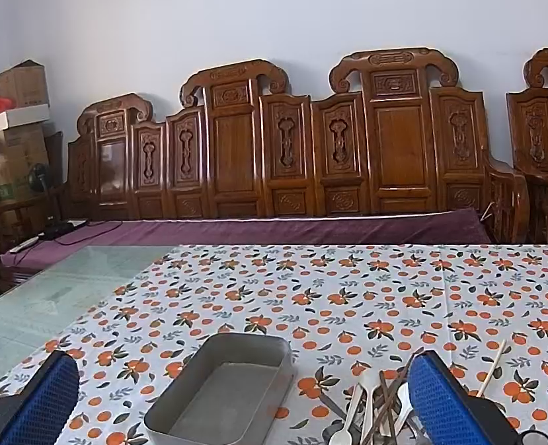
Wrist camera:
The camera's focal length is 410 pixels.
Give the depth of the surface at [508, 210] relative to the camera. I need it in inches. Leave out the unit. 40.4
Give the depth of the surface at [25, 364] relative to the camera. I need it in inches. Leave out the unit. 23.7
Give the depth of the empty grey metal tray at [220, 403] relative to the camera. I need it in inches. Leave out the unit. 19.4
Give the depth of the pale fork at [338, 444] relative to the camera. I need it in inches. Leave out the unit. 15.2
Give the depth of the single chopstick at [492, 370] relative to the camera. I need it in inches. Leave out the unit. 18.5
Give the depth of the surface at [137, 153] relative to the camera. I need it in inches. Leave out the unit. 77.6
